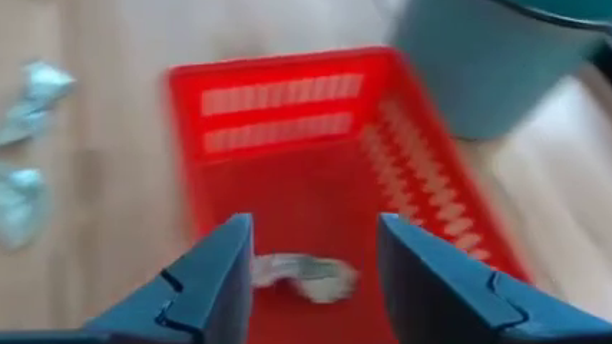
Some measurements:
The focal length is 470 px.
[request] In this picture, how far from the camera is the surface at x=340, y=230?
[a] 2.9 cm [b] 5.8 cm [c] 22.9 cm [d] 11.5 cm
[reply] c
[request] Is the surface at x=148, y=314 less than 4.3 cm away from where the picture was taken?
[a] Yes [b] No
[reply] b
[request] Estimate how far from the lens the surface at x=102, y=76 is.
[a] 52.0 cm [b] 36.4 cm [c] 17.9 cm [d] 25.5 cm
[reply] d
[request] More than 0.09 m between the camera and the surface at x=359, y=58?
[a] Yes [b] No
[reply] a
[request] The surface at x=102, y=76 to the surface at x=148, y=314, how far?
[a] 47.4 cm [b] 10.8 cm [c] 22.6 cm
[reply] c
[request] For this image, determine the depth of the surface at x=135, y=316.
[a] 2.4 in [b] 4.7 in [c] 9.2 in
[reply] a
